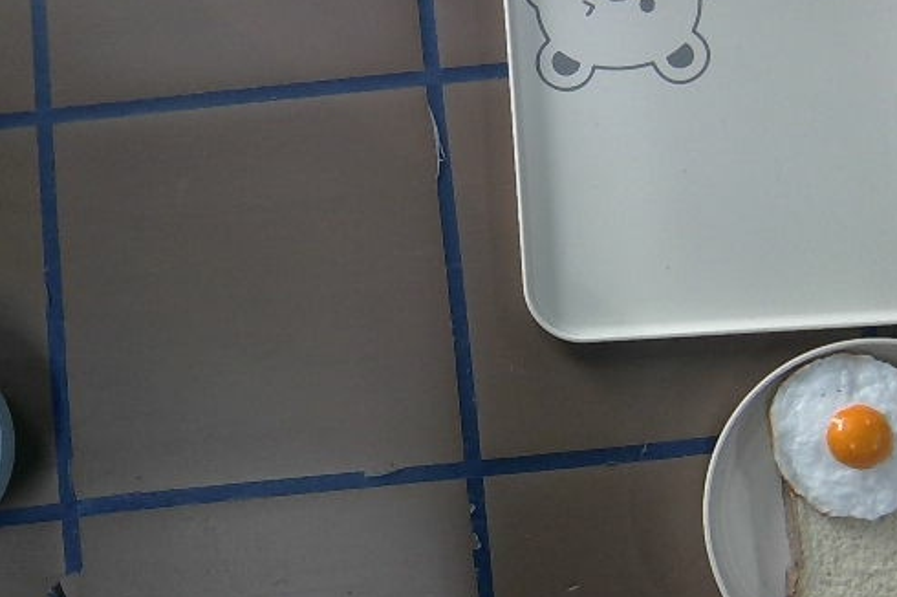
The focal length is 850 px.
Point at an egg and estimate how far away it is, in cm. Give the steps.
Pixel: (853, 427)
Edge pixels: (853, 354), (853, 515)
Size in the image = 515 − 354 = 161 px
Physical size ≈ 8.9 cm
Distance from the camera = focal length × physical size ÷ size in the image = 850 × 8.9 ÷ 161 = 47.0 cm
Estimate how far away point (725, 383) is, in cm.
49.8
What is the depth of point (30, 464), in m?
0.51
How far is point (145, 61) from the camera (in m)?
0.52
